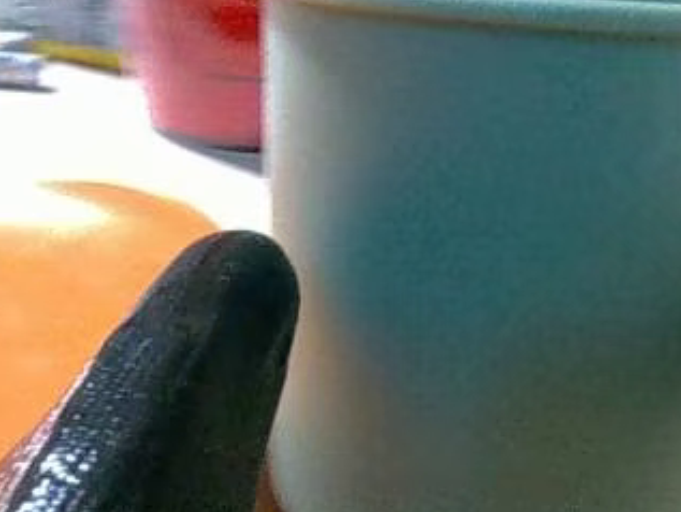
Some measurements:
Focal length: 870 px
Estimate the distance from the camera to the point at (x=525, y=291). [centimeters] 9.4 cm
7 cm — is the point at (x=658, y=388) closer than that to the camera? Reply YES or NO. NO
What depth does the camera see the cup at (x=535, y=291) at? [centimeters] 9.3 cm
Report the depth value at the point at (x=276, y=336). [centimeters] 9.6 cm
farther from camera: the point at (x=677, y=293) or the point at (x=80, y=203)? the point at (x=80, y=203)
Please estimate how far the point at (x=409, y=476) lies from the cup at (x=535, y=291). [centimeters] 3.2 cm
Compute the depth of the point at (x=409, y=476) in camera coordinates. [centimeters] 11.0 cm
